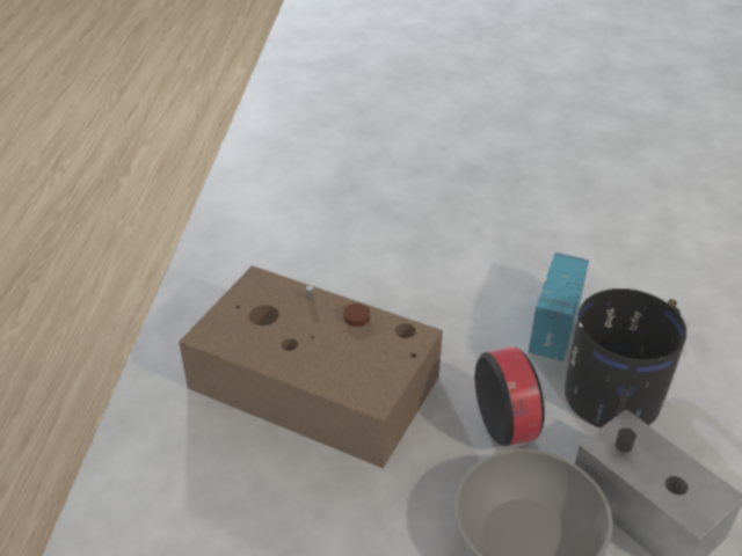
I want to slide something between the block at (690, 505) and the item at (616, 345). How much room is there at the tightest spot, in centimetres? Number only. 2
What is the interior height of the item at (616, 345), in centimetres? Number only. 9
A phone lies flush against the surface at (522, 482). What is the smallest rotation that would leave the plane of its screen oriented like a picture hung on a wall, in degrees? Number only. 44
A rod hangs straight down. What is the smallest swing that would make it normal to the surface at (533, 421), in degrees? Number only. 75
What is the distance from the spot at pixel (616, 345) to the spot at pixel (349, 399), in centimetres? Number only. 28
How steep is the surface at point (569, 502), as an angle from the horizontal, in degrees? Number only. 46
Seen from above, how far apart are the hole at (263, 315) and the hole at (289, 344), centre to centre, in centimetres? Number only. 5
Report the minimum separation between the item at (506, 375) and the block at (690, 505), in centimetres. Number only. 4
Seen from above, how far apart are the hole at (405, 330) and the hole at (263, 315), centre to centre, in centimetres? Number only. 14
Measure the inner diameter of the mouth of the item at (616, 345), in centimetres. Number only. 9
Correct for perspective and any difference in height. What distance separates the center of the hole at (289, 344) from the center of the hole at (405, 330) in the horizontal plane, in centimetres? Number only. 11
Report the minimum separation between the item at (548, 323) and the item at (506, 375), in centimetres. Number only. 6
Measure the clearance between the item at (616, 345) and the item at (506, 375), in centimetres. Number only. 5
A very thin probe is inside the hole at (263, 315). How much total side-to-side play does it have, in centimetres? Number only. 3
